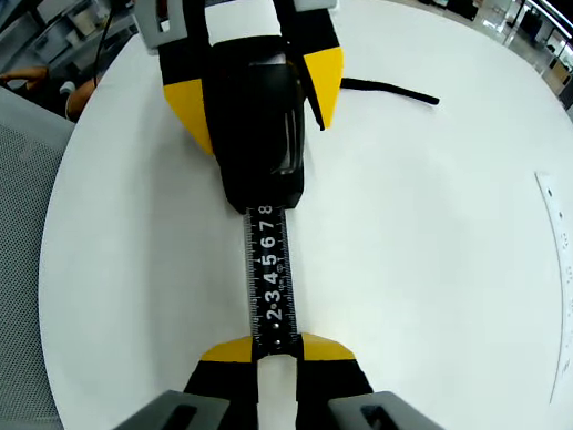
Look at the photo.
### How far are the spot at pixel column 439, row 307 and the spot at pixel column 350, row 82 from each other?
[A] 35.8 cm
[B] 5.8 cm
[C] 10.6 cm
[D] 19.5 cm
[D]

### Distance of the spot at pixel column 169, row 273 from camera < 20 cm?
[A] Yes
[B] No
[A]

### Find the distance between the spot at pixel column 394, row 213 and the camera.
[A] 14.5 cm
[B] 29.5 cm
[A]

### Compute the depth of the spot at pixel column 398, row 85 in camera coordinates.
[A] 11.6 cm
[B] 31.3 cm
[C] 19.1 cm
[C]

